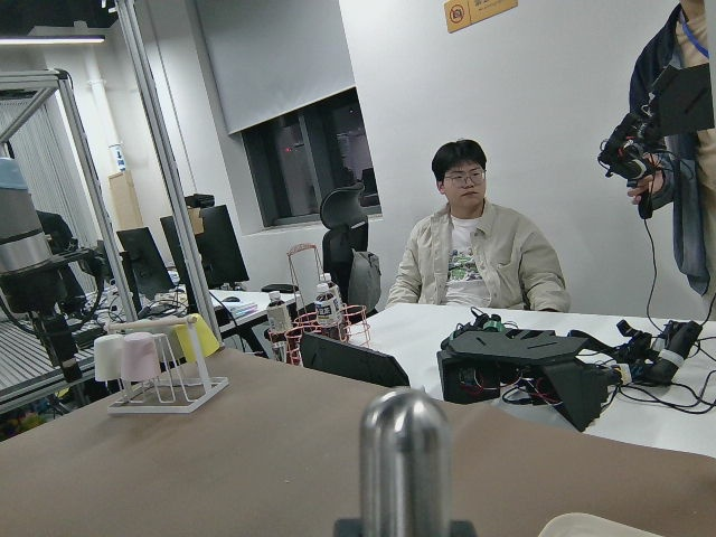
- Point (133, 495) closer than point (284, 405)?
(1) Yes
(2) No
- 1
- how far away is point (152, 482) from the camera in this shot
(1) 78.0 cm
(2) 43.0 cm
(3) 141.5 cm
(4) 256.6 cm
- 1
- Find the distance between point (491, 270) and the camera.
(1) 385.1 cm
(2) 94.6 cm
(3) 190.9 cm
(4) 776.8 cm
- 3
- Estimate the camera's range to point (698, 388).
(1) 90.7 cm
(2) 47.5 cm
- 1
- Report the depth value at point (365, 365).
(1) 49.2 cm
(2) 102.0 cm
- 2
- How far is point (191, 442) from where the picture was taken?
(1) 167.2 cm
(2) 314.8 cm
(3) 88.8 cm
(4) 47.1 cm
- 3
